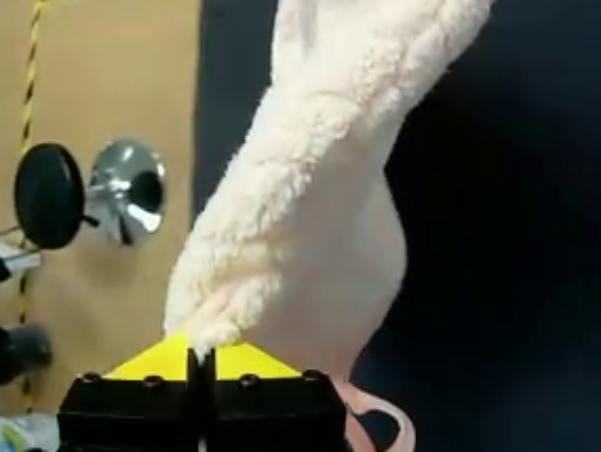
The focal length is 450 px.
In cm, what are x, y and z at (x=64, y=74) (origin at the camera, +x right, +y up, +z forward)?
(-89.2, 57.1, 146.4)

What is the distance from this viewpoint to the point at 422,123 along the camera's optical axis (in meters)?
0.358

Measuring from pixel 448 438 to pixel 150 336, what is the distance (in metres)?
1.222

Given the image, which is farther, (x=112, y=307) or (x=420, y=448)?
(x=112, y=307)

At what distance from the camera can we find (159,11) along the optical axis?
1.284 m

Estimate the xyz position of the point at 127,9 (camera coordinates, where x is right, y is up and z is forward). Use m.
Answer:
(-0.578, 0.748, 1.330)

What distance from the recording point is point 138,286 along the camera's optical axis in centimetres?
140.4

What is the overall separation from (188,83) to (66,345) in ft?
3.773

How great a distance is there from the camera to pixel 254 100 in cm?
40.9

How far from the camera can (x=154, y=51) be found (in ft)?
4.282

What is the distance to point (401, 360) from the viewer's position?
0.385 metres

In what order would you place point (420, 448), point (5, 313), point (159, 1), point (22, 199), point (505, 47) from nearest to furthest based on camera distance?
point (505, 47) → point (420, 448) → point (22, 199) → point (159, 1) → point (5, 313)

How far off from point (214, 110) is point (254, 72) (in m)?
0.056

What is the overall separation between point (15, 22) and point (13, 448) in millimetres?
1955

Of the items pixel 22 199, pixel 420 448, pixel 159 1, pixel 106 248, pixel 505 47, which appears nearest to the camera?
pixel 505 47

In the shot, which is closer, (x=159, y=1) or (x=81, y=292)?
(x=159, y=1)

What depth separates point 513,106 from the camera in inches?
12.91

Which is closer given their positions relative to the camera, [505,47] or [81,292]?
[505,47]

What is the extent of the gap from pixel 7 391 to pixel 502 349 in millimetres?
2328

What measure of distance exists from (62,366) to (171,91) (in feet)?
3.975

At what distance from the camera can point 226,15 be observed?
0.408 metres

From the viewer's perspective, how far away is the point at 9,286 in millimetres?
1696

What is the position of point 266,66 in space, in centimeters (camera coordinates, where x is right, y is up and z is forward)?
(-2.9, 14.9, 40.1)
